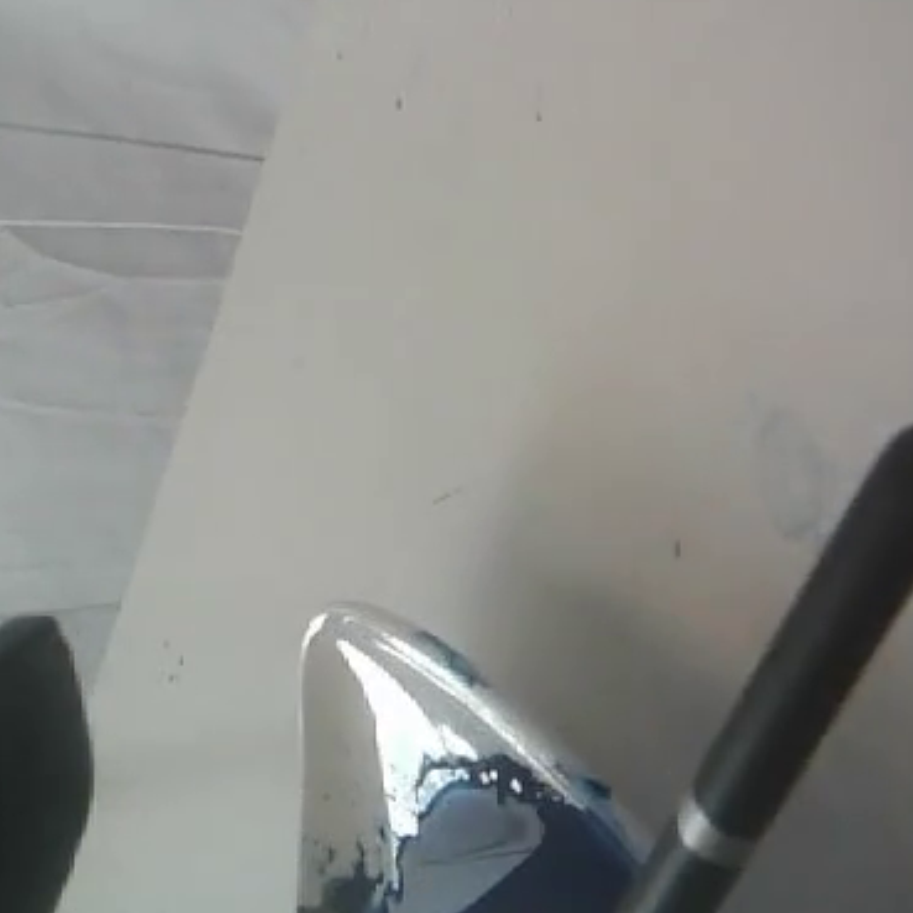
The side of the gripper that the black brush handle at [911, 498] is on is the right.
